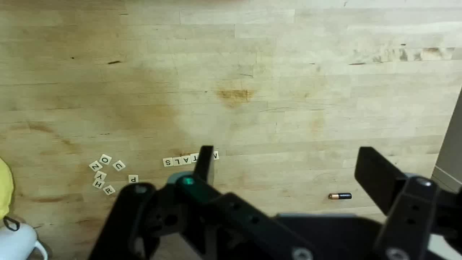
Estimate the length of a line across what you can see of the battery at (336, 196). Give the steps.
True size ≈ 5.4 cm
Edges: (328, 196), (351, 196)
Size in pixels = 351 - 328 = 23 px
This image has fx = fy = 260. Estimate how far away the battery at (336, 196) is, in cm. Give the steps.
Distance from the camera = focal length * true size / size in pixels = 260 * 5.4 / 23 = 61.0 cm
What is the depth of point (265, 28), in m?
0.46
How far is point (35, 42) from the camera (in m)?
0.43
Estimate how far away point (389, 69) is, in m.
0.51
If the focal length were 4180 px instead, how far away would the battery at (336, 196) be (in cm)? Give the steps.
Distance from the camera = focal length * true size / size in pixels = 4180 * 5.4 / 23 = 981.4 cm
